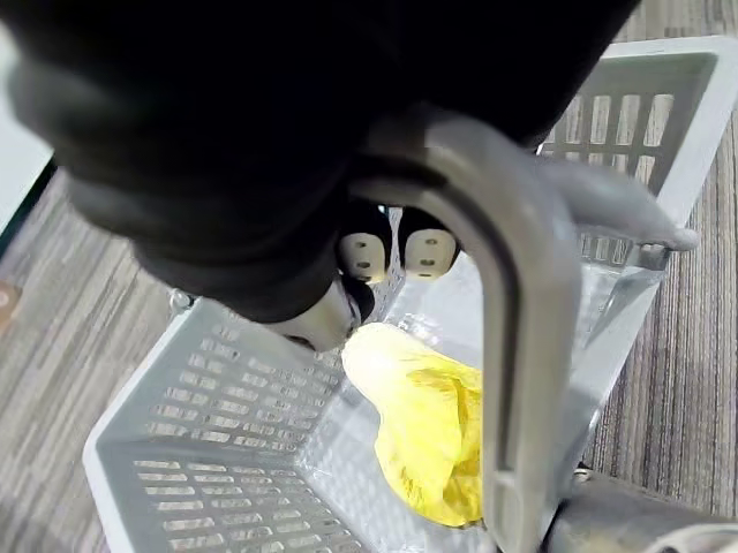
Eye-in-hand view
**Question:** I need the actual distance from the handle at x=511, y=335 to the spot at pixel x=81, y=318, not the on-screen one. [centimetres]
**Answer:** The real-world distance between the handle at x=511, y=335 and the spot at pixel x=81, y=318 is approximately 131.7 cm.

**Question:** Which one is farther, camera-wise: the handle at x=511, y=335 or the spot at pixel x=142, y=427?
**Answer:** Looking at the handle at x=511, y=335 and the spot at pixel x=142, y=427, the one further back is the spot at pixel x=142, y=427.

**Question:** What's the as-the-crow-flies distance from the spot at pixel x=555, y=517 to the spot at pixel x=712, y=264 in centimetres?
**Answer:** A string stretched from the spot at pixel x=555, y=517 to the spot at pixel x=712, y=264 would measure 63.6 cm.

**Question:** Camera-to-spot at pixel x=158, y=353 range in centimetres?
**Answer:** The spot at pixel x=158, y=353 is at a depth of 25.1 cm.

**Question:** Tell me how far into the scene the spot at pixel x=555, y=517 sits, measured from the camera. [centimetres]
**Answer:** The spot at pixel x=555, y=517 appears at a camera distance of 11.2 cm.

